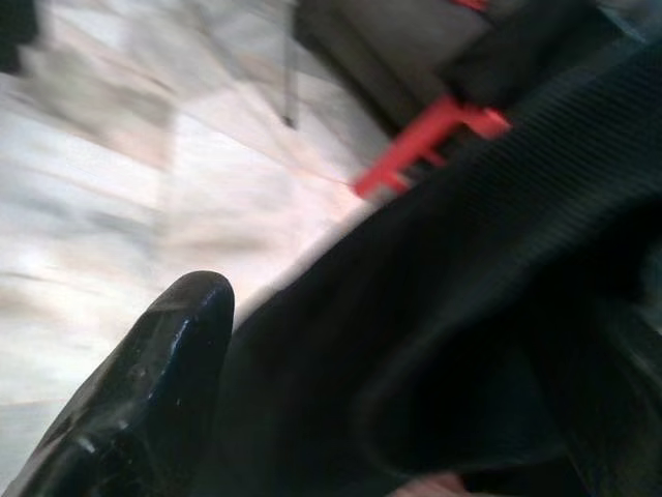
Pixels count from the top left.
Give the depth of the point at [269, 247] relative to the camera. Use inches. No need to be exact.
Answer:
Around 37 in.
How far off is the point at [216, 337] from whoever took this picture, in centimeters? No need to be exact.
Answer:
It's about 8 cm away.
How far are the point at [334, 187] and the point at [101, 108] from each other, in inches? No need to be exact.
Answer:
roughly 23 in
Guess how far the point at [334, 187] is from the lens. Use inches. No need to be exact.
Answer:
Somewhere near 47 in.
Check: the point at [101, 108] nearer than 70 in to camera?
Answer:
yes
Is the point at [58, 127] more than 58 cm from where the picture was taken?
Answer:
yes
